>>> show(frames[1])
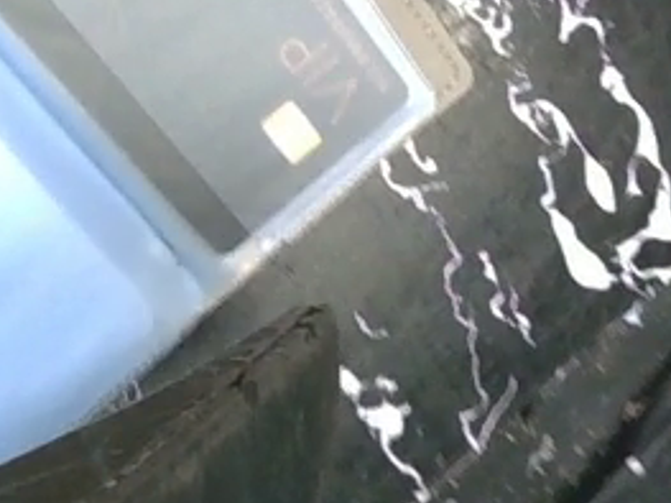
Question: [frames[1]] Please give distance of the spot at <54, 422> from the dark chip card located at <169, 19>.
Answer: 3.2 inches

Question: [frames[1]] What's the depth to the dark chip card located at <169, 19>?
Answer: 8.9 inches

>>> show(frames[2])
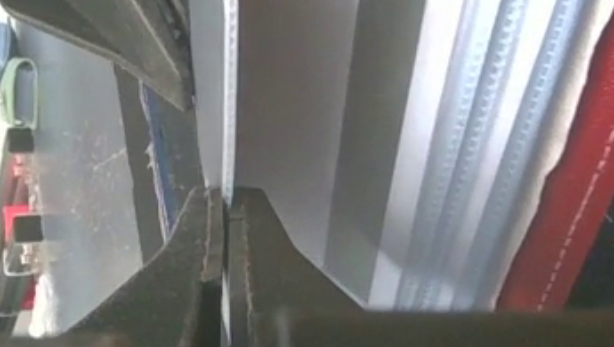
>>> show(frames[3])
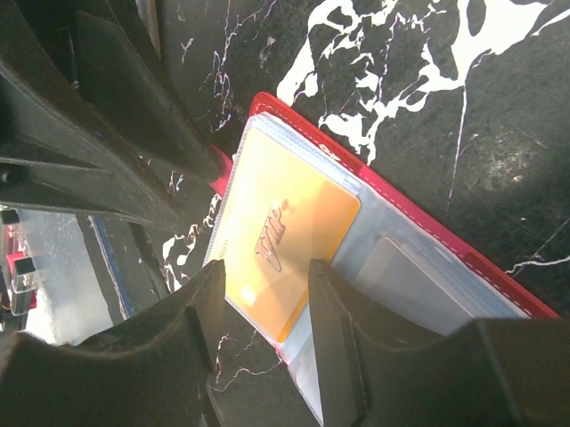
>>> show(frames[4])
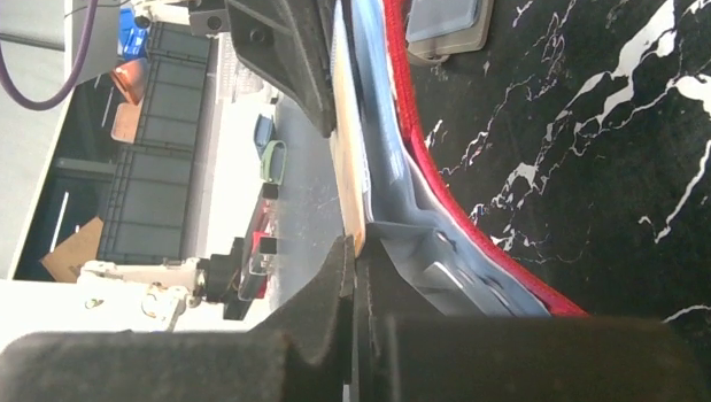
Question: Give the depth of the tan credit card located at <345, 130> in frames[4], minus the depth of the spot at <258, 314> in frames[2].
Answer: 2.4 inches

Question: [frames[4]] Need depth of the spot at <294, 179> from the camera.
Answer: 30.0 inches

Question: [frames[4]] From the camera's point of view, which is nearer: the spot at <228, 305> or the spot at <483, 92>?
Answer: the spot at <483, 92>

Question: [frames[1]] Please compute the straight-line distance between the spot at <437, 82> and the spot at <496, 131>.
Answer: 0.9 inches

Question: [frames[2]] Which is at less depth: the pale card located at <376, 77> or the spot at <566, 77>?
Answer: the spot at <566, 77>

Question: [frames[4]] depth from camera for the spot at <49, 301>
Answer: 78.9 inches

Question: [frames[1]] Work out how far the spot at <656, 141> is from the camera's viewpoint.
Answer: 11.0 inches

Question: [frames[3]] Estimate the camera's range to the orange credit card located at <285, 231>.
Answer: 6.3 inches

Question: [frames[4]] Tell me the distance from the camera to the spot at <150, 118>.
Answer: 102.1 inches

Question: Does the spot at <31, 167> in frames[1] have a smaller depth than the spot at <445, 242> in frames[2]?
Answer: no

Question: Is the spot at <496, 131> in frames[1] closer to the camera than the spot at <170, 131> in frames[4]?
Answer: yes

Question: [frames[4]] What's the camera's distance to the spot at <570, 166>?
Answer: 7.7 inches

